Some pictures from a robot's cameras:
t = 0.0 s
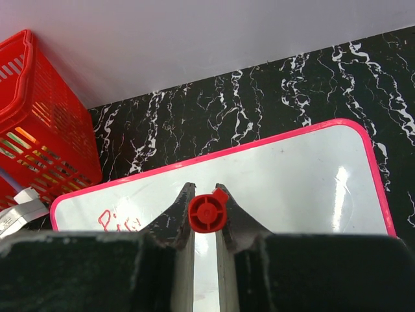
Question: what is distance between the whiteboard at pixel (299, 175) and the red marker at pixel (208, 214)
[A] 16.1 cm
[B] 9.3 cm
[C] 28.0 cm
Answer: A

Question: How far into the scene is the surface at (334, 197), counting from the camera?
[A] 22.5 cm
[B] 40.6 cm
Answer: A

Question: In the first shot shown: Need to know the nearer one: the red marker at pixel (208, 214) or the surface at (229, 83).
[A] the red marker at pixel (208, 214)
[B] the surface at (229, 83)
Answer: A

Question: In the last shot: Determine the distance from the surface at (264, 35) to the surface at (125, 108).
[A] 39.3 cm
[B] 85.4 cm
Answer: A

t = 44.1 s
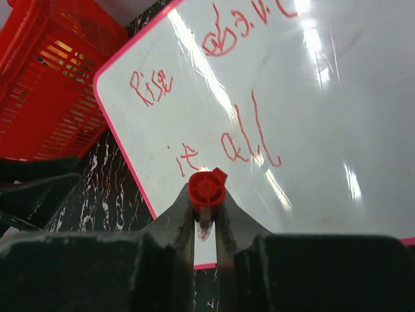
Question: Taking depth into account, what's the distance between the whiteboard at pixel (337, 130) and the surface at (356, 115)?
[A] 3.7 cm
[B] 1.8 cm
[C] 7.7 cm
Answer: B

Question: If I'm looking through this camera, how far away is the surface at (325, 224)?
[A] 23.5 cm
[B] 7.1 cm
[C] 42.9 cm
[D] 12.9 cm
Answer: A

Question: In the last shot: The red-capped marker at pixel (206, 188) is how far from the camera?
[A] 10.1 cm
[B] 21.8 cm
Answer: A

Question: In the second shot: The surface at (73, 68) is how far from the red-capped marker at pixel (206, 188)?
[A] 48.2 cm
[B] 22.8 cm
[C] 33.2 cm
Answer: A

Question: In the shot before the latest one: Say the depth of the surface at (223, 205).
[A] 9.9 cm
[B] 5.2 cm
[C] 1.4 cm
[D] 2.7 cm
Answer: A

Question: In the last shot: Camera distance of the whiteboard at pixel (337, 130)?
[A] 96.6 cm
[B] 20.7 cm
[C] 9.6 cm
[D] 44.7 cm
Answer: B

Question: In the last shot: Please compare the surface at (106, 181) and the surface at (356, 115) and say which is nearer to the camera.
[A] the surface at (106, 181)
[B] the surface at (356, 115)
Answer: B

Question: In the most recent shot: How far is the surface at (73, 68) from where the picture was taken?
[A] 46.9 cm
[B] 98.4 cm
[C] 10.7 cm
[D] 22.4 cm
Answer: A

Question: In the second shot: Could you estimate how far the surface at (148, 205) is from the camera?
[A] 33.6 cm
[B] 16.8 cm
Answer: A

